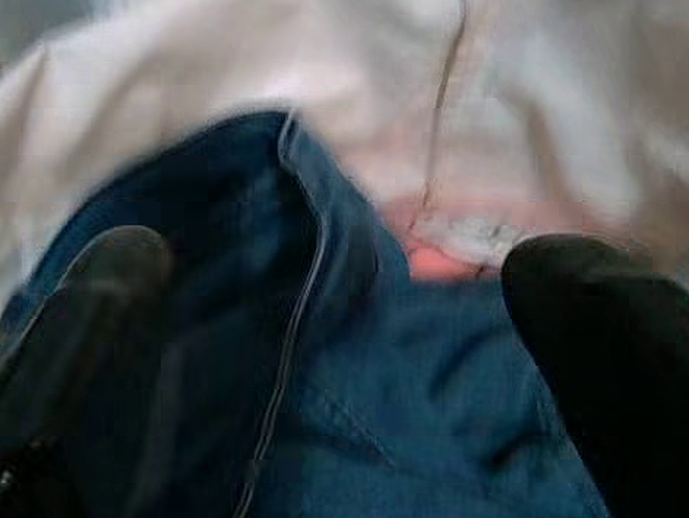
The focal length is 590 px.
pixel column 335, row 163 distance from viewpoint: 0.234 m
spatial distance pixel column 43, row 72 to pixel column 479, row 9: 0.177 m
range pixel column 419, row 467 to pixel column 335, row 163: 0.115 m
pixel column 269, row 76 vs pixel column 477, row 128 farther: pixel column 477, row 128
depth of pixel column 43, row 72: 0.200 m
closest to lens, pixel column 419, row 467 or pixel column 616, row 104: pixel column 419, row 467
